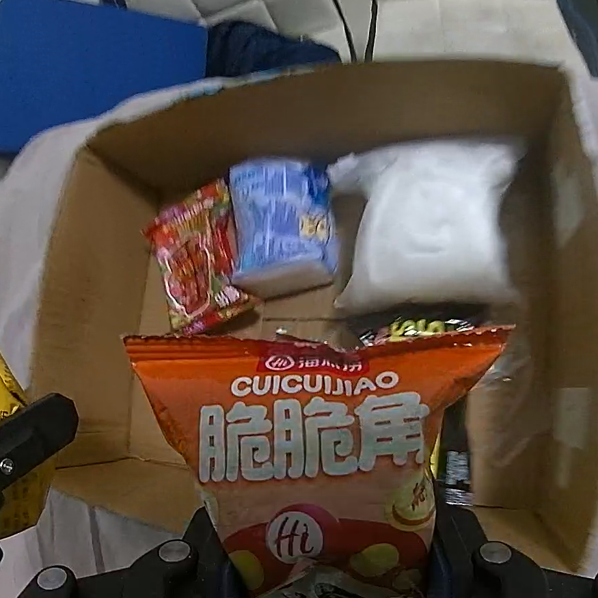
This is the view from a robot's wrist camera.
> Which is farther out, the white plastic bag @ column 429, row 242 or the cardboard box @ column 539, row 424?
the cardboard box
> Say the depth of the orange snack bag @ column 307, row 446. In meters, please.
roughly 0.073 m
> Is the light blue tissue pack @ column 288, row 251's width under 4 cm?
no
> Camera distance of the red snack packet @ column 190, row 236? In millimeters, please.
roughly 286 mm
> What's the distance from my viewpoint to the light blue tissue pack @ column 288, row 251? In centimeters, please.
roughly 25.6 cm
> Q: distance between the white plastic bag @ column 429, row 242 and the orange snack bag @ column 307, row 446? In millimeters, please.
roughly 150 mm
